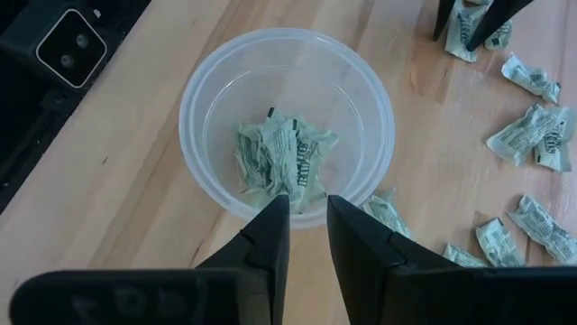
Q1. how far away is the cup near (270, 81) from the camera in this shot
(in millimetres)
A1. I'd say 187 mm.

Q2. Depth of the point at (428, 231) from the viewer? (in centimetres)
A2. Somewhere near 21.9 cm.

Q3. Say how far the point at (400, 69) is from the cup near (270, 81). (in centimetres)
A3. It comes to 13.6 cm.

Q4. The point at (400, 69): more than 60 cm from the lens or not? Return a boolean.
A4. false

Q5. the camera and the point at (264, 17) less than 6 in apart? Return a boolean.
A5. false

